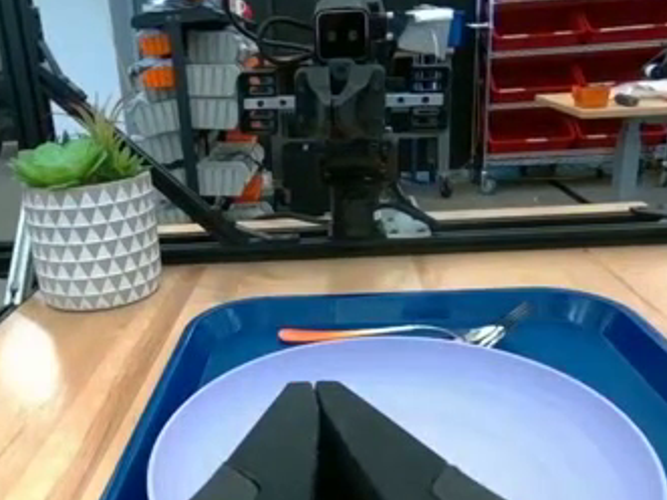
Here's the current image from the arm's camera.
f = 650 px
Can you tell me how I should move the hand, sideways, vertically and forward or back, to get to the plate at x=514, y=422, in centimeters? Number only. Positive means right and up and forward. (14.6, -14.8, 23.5)
